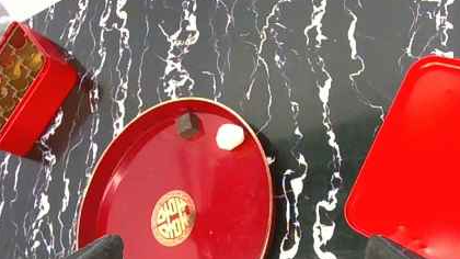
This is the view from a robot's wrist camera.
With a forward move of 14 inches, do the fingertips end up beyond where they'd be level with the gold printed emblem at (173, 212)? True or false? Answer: True.
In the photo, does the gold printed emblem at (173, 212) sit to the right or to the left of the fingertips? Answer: Left.
